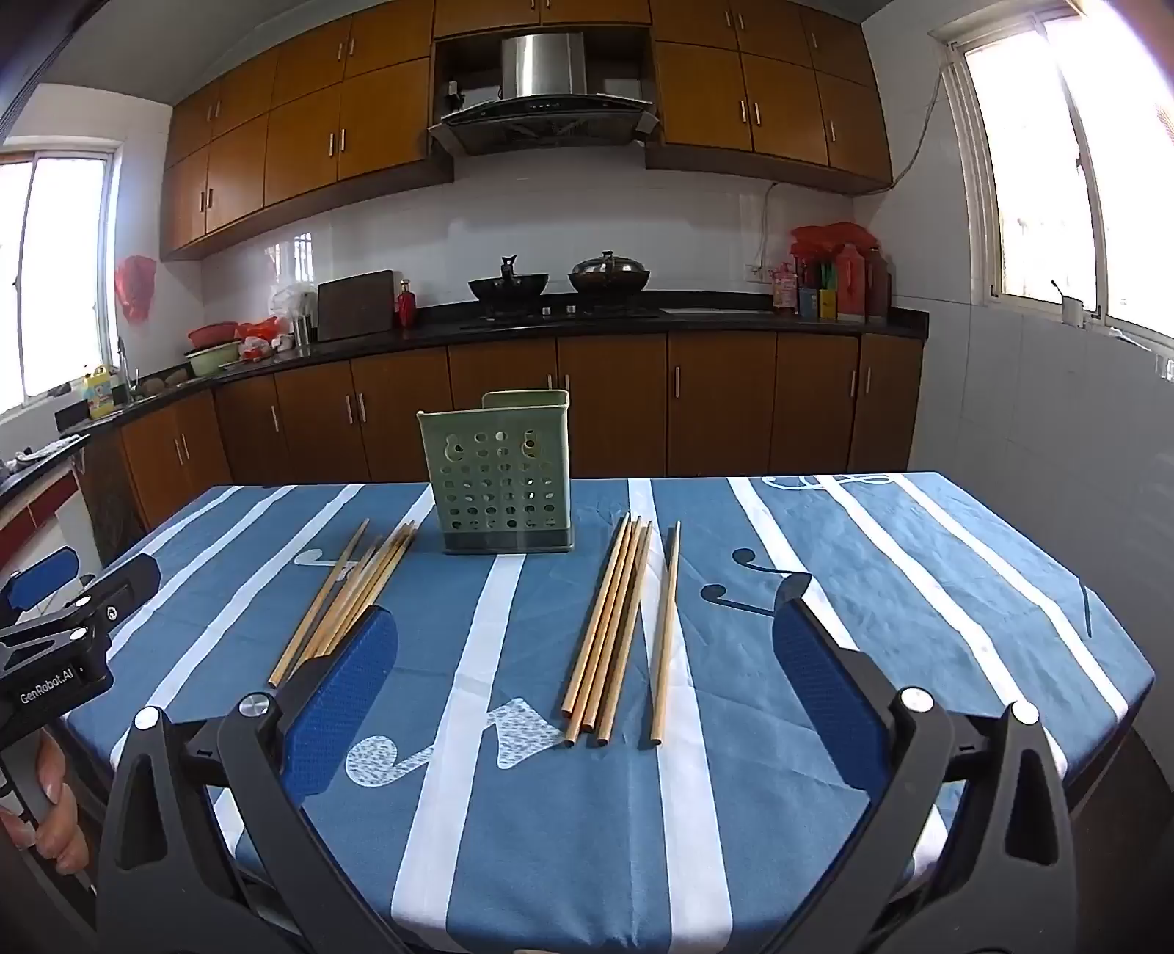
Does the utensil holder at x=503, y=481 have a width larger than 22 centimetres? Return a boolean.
false

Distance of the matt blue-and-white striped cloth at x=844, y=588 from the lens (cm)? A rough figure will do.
The depth is 35 centimetres.

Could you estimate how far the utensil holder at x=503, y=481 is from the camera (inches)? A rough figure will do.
The depth is 16 inches.

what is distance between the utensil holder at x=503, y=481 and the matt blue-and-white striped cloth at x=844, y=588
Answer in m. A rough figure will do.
Around 0.33 metres.

